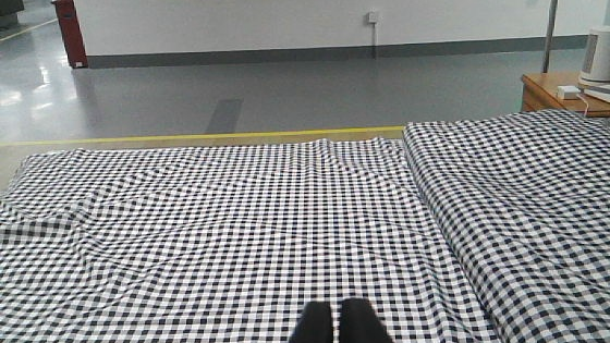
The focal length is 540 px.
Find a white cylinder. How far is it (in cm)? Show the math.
Position in the image: (604, 48)
Opposite edges: (599, 82), (606, 26)
Apparent span = sqrt((606 - 599)^2 + (82 - 26)^2) = 56 px
Real span ≈ 18.0 cm
Distance from the camera = focal length * real span / apparent span = 540 * 18.0 / 56 = 173.6 cm
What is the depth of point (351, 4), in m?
4.332
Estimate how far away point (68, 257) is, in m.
0.996
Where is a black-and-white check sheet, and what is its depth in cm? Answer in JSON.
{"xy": [163, 269], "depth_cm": 94.1}
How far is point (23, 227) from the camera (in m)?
1.079
